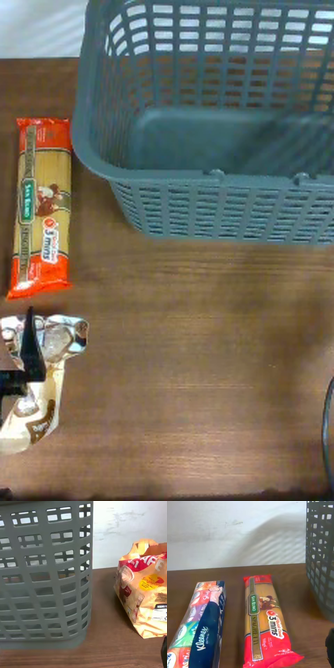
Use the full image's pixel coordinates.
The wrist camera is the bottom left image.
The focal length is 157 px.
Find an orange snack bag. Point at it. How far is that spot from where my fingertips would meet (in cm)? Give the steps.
Where the fingertips would meet: pixel (81, 644), depth ≈ 9.5 cm
Orange snack bag: pixel (158, 592), depth ≈ 26.9 cm
Forward = object depth - fingertip depth = 26.9 - 9.5 = 17.4 cm
Right of the fingertips ≈ 13.2 cm
Down from the fingertips ≈ -2.5 cm
Distance = sqrt(forward^2 + right^2 + down^2) = sqrt(17.4^2 + 13.2^2 + (-2.5)^2) = 22.0 cm
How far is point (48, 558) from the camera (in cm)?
17.9
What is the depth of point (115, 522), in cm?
54.2
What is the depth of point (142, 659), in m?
0.265
